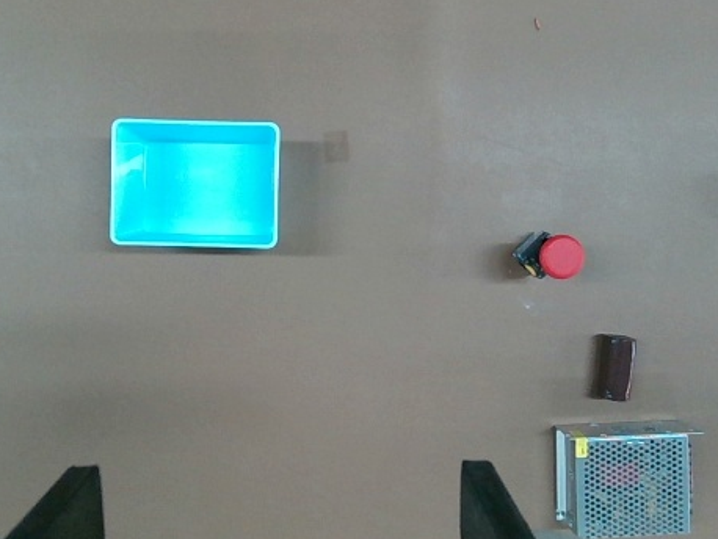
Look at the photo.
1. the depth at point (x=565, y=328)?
61.7cm or so.
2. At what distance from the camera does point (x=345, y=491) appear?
Maybe 61.3cm.
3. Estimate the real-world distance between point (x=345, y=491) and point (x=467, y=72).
I'd say 43.0cm.
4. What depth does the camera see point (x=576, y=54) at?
It's roughly 59.7cm from the lens.
